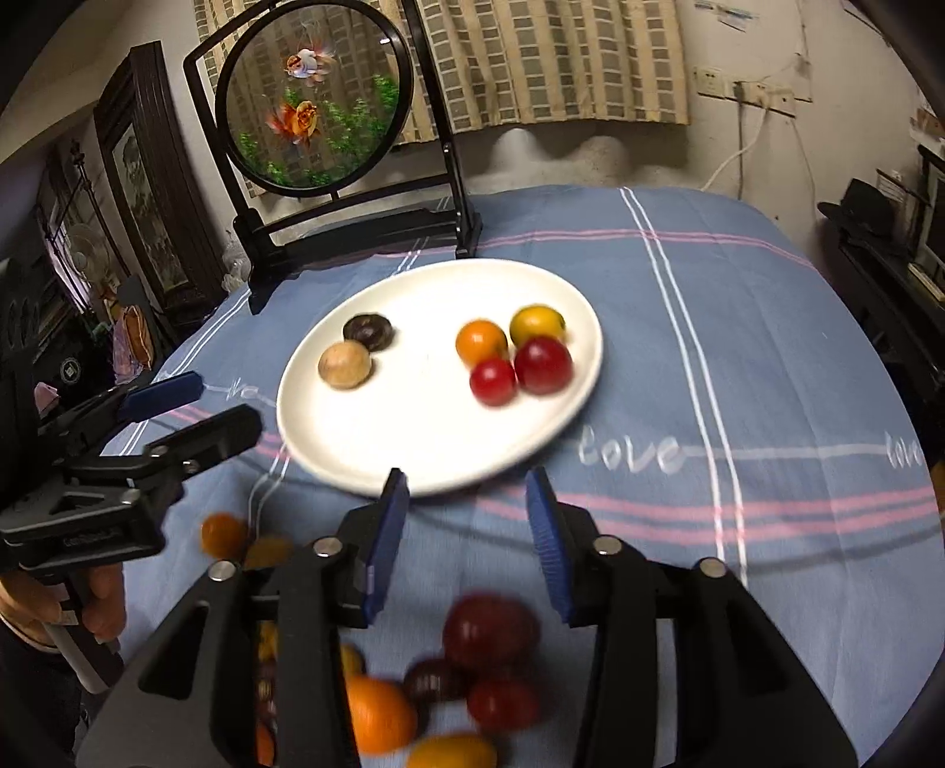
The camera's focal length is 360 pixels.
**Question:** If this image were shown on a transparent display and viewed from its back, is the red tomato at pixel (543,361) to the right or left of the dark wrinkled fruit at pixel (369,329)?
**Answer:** Left.

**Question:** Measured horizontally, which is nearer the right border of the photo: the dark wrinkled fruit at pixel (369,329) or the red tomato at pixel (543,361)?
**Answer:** The red tomato.

